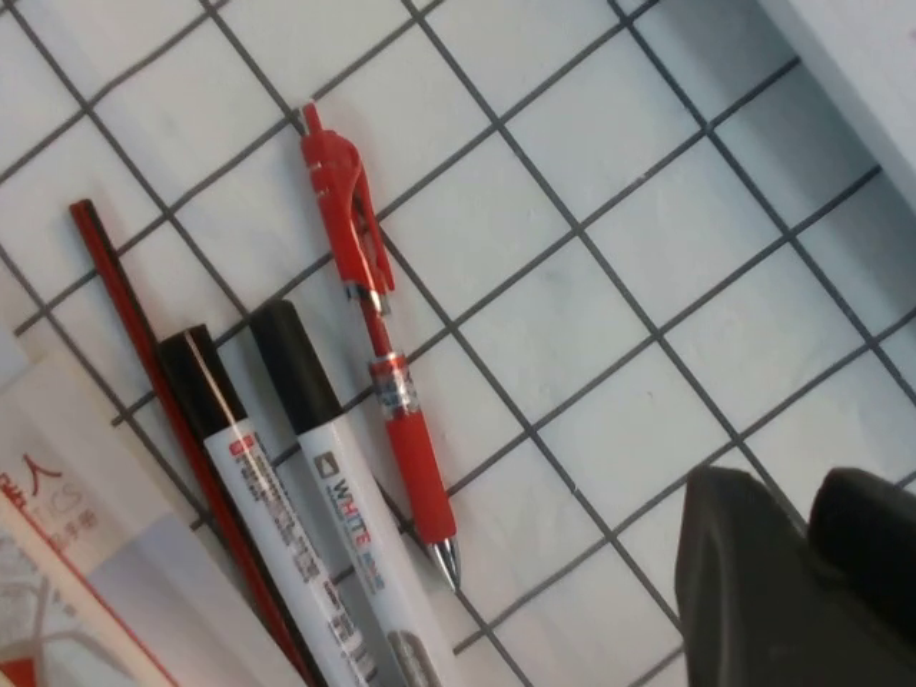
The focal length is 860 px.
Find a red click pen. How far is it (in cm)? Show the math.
Location: (388, 351)
Edge pixels: (323, 125), (460, 591)
Apparent size = sqrt((460 - 323)**2 + (591 - 125)**2) = 486 px
True size ~ 14.4 cm
Distance from the camera = focal length * true size / apparent size = 860 * 14.4 / 486 = 25.5 cm
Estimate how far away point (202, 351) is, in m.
0.252
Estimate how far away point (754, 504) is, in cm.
10.2
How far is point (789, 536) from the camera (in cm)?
9.7
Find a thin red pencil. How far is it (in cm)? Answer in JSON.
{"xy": [136, 307], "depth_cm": 26.0}
